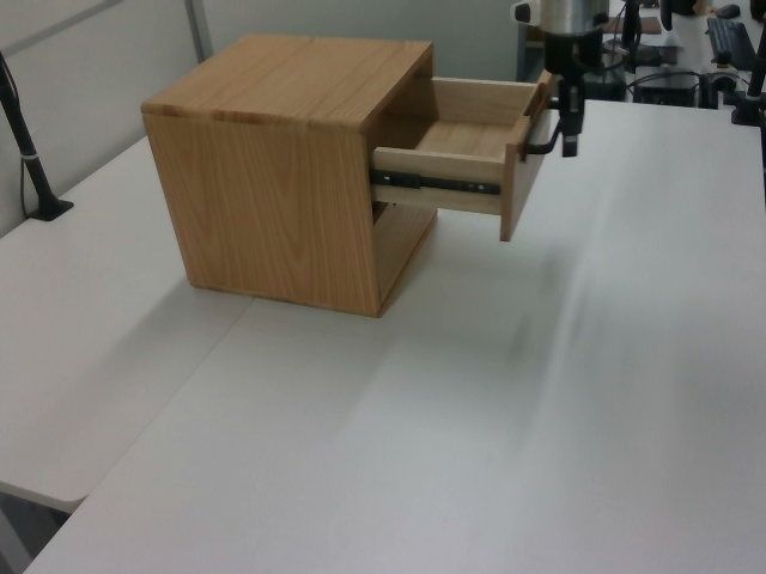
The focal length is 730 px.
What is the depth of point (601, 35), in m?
0.944
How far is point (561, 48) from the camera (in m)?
0.942
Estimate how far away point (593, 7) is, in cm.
90.2
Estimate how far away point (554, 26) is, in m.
0.926
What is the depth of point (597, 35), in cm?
94.6
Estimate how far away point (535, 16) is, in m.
0.952
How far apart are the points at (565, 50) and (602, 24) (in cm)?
5.4
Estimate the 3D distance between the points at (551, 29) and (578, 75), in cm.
7.1
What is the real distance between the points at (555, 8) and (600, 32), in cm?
8.0
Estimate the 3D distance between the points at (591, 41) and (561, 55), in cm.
4.0
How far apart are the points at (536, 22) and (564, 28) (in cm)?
4.9
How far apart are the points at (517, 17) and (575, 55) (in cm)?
10.5
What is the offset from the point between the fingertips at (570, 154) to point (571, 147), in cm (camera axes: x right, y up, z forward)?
-0.3, 0.7, -2.0
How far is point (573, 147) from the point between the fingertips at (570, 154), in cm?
2.2
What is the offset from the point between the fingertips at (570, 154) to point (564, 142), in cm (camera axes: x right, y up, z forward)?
-1.2, 1.4, -1.5
